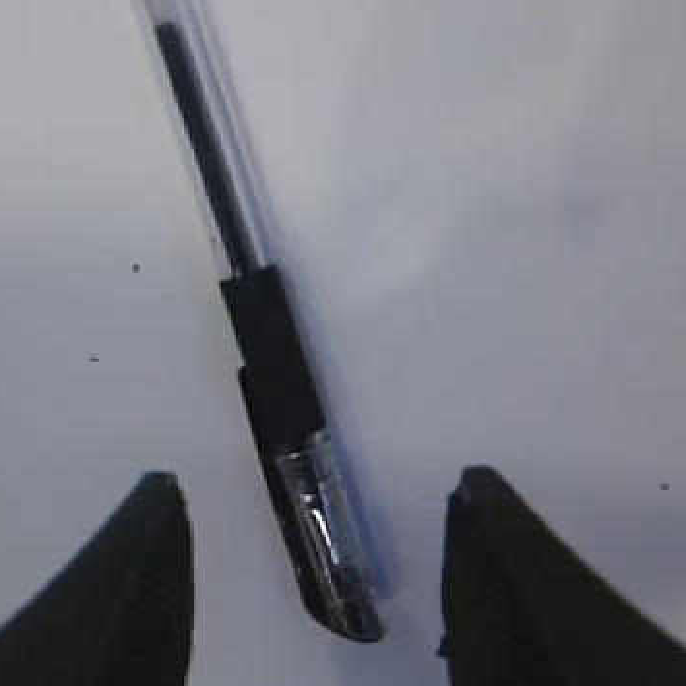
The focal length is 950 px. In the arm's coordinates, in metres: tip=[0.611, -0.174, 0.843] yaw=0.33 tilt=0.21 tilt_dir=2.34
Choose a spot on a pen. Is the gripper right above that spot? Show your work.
Pen: pixel (291, 433)
Spot straight below the gripper: (330, 379)
Error right in the picture: about -0.007 m
Error up in the picture: about -0.007 m
Picture right, in the arm's axes = (cos(yaw), sin(yaw)) = (cos(0.33), sin(0.33)) = (0.946, 0.324)
Picture up, in the arm's axes = (-sin(yaw), cos(yaw)) = (-0.324, 0.946)
Move = error right * picture right + error up * picture up = -0.007 * (0.946, 0.324) + (-0.007) * (-0.324, 0.946) = (-0.004, -0.009) m
New position = tip + move = (0.611, -0.174) + (-0.004, -0.009) = (0.607, -0.183) m
Distance to move = sqrt((-0.004)^2 + (-0.009)^2) = 0.010 m
Lined up (within 0.02 m)? 0.010 < 0.02, so yes
